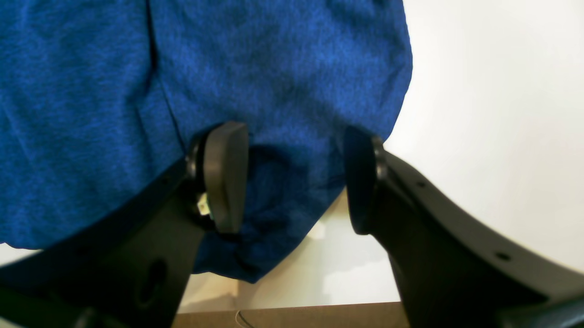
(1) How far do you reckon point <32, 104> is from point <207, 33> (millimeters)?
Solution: 90 mm
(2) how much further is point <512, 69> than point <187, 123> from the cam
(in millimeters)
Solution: 36 mm
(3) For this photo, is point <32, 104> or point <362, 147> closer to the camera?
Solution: Point <362, 147>
